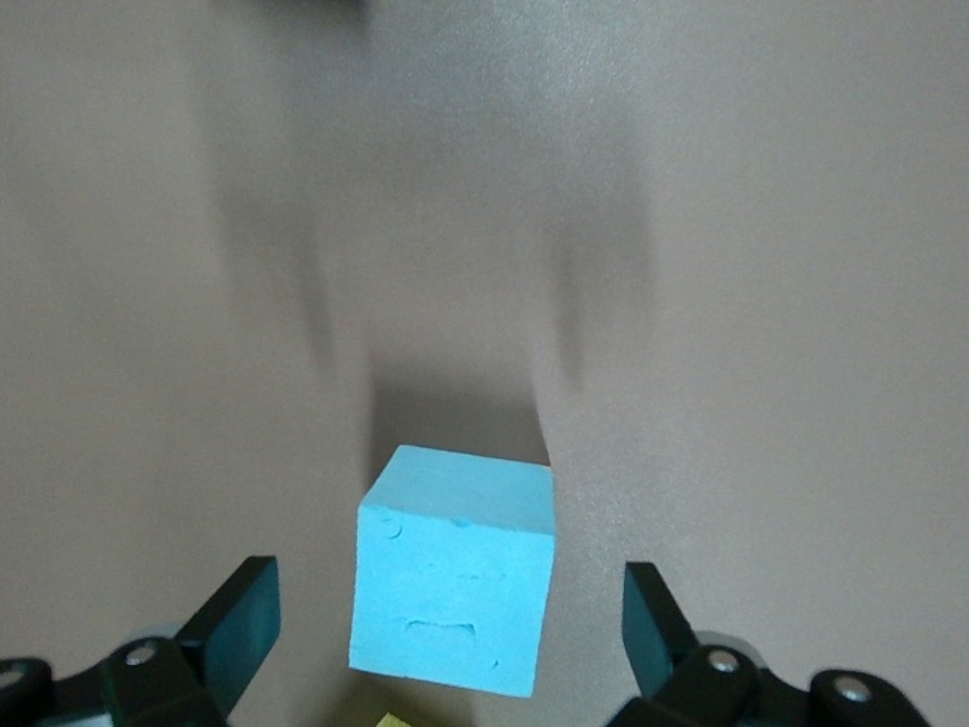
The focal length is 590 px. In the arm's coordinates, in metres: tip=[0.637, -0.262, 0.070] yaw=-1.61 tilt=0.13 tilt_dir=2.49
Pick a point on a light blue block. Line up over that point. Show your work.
Light blue block: pixel (456, 529)
Where the gripper would land: (459, 561)
Error right in the image ≈ 0.000 m
Error up in the image ≈ 0.010 m
Image right, in the arm's axes = (cos(yaw), sin(yaw)) = (cos(-1.61), sin(-1.61)) = (-0.039, -0.999)
Image up, in the arm's axes = (-sin(yaw), cos(yaw)) = (0.999, -0.039)
Move = error right · image right + error up · image up = 0.000 · (-0.039, -0.999) + 0.010 · (0.999, -0.039) = (0.010, 0.000) m
New position = tip + move = (0.637, -0.262) + (0.010, 0.000) = (0.647, -0.262) m
Length of the move = √(0.010² + 0.000²) = 0.010 m
Lined up before the move (within 0.02 m)? 0.010 < 0.02, so yes
